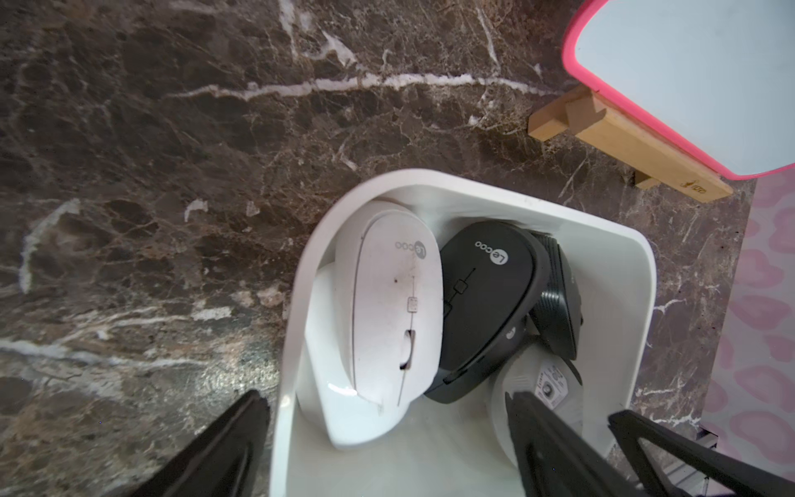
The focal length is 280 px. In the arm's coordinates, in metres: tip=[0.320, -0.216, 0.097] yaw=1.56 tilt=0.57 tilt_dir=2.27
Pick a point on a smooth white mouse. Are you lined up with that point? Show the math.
Smooth white mouse: at (387, 263)
Spot straight below the gripper: (363, 369)
Offset right in the image ≈ 0.013 m
Offset up in the image ≈ 0.042 m
Image right, in the arm's axes = (cos(yaw), sin(yaw)) = (cos(1.56), sin(1.56)) = (0.011, 1.000)
Image up, in the arm's axes = (-sin(yaw), cos(yaw)) = (-1.000, 0.011)
Move = offset right × image right + offset up × image up = 0.013 × (0.011, 1.000) + 0.042 × (-1.000, 0.011) = (-0.042, 0.013) m
Target = tip + move = (0.320, -0.216) + (-0.042, 0.013) = (0.278, -0.203) m
Distance to move = √((-0.042)² + 0.013²) = 0.044 m
Lined up (within 0.02 m)? 0.044 ≥ 0.02, so no
